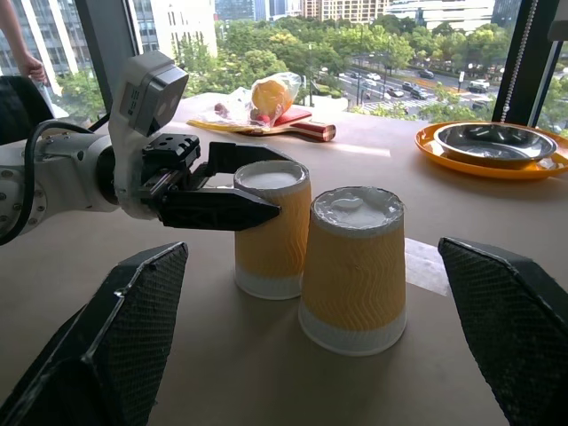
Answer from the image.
### Report the depth difference of the point at (x=451, y=186) with respect to the point at (x=470, y=246).
31.9 centimeters

### Please tell me the depth of the point at (x=386, y=201) as seen from the camera.
20.6 centimeters

### Is the point at (x=137, y=191) out past 50 centimeters from the camera? Write 1 for yes and 0 for no.
0

### Estimate how far from the lens the point at (x=460, y=275) is.
9.0 centimeters

### Find which of the point at (x=176, y=285) and the point at (x=529, y=76) lies farther from the camera.
The point at (x=529, y=76)

